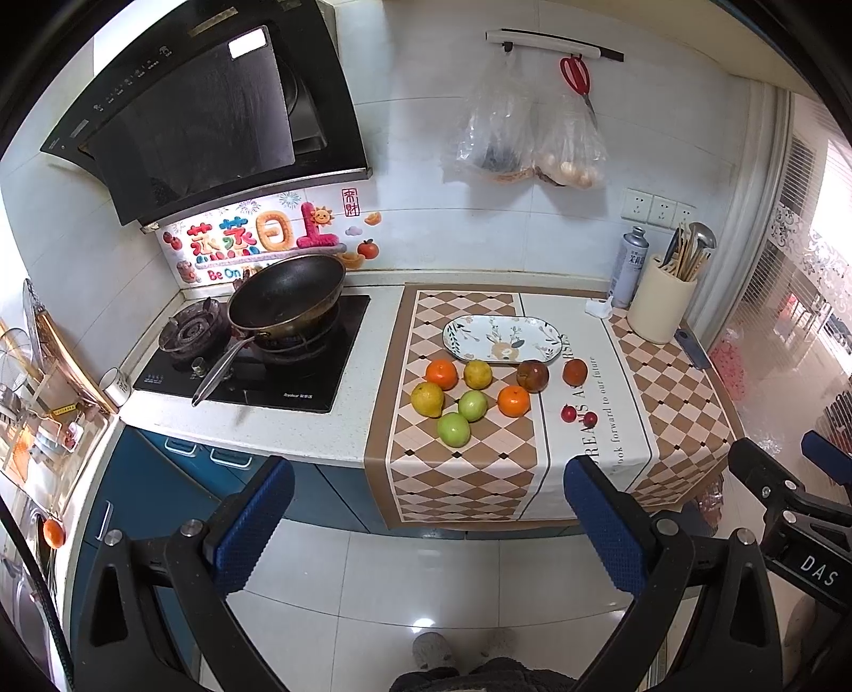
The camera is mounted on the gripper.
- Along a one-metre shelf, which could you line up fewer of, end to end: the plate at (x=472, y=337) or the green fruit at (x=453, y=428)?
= the plate
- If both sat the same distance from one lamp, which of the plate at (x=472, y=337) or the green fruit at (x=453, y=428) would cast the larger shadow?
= the plate
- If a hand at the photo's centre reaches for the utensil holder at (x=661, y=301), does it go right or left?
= right
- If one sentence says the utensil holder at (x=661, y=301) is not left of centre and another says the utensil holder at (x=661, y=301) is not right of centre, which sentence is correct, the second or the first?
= the first
